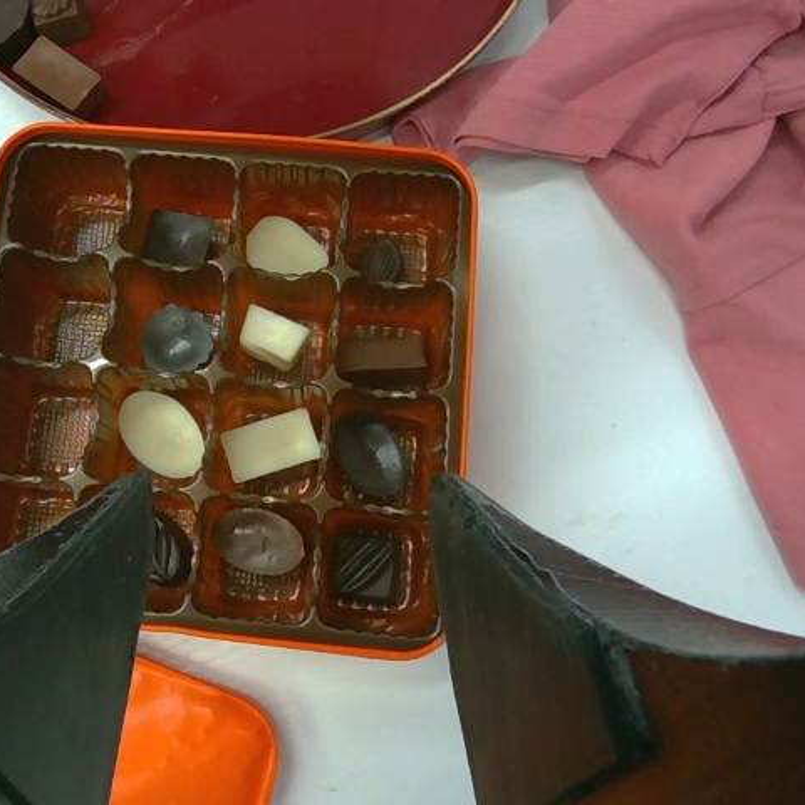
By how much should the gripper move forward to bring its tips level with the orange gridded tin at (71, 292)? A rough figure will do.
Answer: About 15 cm, forward only.
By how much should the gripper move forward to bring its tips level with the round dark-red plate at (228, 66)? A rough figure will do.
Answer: About 25 cm, forward only.
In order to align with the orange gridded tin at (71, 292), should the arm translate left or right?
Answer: left
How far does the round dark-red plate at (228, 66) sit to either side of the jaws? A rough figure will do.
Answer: Roughly 3 cm left for the round dark-red plate at (228, 66).
